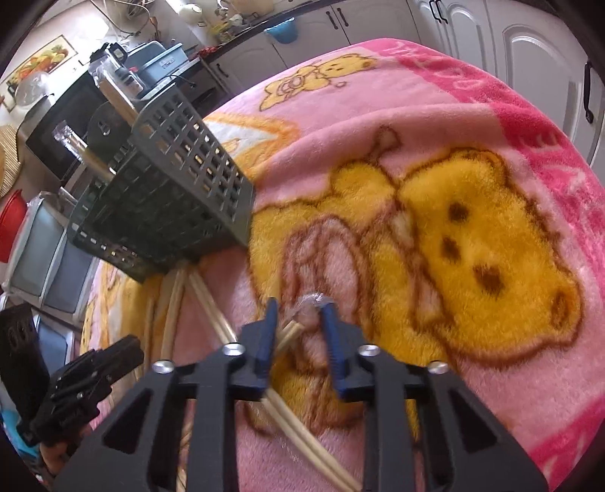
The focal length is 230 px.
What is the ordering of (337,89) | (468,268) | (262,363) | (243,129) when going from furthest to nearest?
(243,129) → (337,89) → (468,268) → (262,363)

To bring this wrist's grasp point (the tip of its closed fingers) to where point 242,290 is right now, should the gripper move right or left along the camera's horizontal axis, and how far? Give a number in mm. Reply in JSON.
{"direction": "left", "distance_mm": 41}

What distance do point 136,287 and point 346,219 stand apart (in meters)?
0.259

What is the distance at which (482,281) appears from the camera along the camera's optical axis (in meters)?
0.088

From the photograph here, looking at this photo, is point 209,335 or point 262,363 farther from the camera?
point 209,335

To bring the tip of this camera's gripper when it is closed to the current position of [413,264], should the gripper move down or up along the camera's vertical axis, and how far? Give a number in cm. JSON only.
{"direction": "up", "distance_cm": 2.8}

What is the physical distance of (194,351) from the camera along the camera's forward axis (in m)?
0.145

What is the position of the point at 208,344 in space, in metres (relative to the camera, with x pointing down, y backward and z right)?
(0.066, -0.142, -0.063)

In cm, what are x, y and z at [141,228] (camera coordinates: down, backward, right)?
(-1.6, -15.1, -12.5)

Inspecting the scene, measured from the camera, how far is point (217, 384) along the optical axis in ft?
0.194

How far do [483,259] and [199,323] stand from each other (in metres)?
0.188

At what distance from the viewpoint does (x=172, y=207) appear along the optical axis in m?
0.136

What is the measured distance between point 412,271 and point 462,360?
5.3 cm

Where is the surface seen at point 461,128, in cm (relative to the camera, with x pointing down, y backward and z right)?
(-8.9, -12.5, 12.0)

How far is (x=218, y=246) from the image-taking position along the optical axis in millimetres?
178

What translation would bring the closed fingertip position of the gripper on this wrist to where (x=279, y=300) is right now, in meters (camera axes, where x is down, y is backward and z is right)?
(-0.006, -0.007, -0.014)

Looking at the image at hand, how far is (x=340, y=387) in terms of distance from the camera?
0.066 m

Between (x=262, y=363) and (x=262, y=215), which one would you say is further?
(x=262, y=215)

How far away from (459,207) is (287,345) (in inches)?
4.96

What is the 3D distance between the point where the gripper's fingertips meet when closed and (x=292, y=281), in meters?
0.021

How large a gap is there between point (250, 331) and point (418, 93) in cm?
25.6

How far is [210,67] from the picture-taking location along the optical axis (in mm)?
1056

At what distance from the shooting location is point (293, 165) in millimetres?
187

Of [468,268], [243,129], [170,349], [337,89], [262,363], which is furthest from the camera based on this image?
[243,129]

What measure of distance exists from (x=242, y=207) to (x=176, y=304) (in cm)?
10.0

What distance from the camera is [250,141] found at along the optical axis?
0.263 metres

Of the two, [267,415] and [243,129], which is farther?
[243,129]
